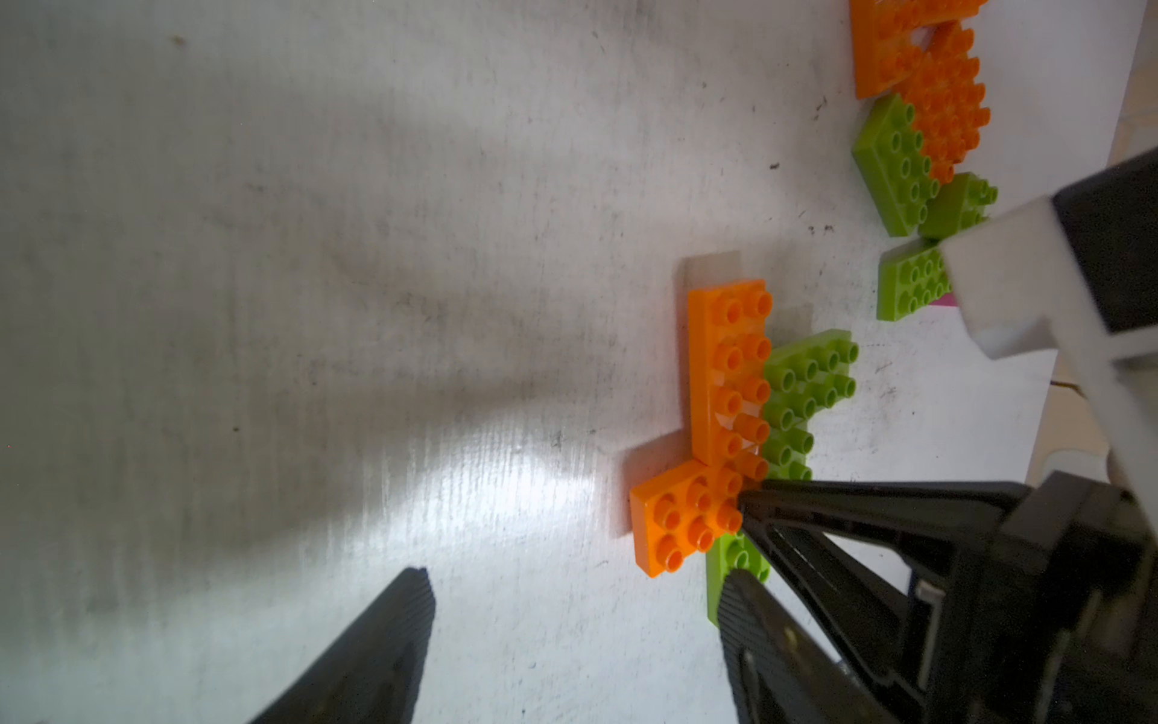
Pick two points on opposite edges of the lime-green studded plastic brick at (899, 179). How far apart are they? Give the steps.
Real size ~ 6.6 cm
Opposite edges: (875, 104), (916, 229)
Size in the image = sqrt((916 - 875)**2 + (229 - 104)**2) = 132 px
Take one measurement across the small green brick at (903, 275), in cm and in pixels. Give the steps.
Real size ~ 3.3 cm
Opposite edges: (895, 256), (919, 308)
Size in the image = sqrt((919 - 895)**2 + (308 - 256)**2) = 57 px
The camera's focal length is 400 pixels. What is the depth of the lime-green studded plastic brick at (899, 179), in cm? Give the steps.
Distance from the camera = focal length * real size / size in the image = 400 * 6.6 / 132 = 20.0 cm
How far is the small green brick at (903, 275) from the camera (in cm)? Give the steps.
Distance from the camera = focal length * real size / size in the image = 400 * 3.3 / 57 = 23.2 cm
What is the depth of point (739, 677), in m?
0.085
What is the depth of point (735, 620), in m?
0.087
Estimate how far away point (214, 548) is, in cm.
9.8
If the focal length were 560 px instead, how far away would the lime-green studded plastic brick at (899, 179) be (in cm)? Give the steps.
Distance from the camera = focal length * real size / size in the image = 560 * 6.6 / 132 = 28.0 cm
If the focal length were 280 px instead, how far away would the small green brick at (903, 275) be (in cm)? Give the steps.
Distance from the camera = focal length * real size / size in the image = 280 * 3.3 / 57 = 16.2 cm
